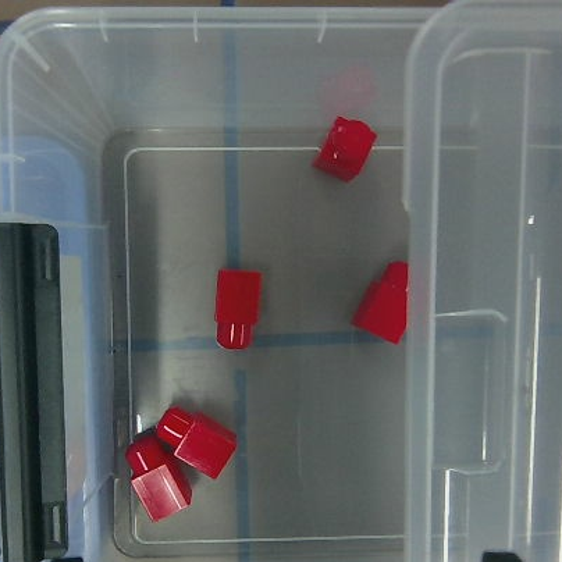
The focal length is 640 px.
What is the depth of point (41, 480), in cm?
34.2
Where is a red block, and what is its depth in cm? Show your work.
Location: (202, 441)
Edges: (162, 417), (229, 460)
Size in pixels = √((229 − 162)² + (460 − 417)²) = 80 px
Actual size ≈ 5.9 cm
Distance = focal length × actual size / size in pixels = 640 × 5.9 / 80 = 47.2 cm
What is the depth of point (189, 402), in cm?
50.1
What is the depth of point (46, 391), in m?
0.336
